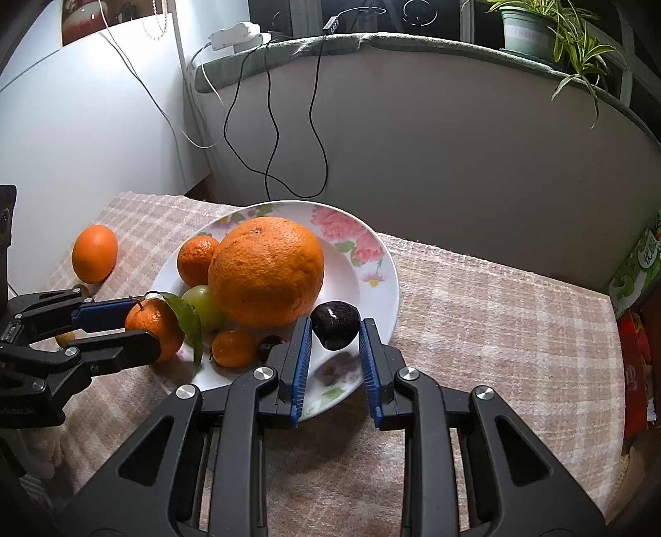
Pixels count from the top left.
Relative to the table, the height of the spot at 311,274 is 1.9 inches.
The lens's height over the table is 6.0 inches.
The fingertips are 1.3 inches off the table.
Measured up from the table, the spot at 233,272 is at 2.4 inches.
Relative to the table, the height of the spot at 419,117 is 1.6 inches.
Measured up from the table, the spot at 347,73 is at 4.5 inches.
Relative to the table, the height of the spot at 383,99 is 2.6 inches.
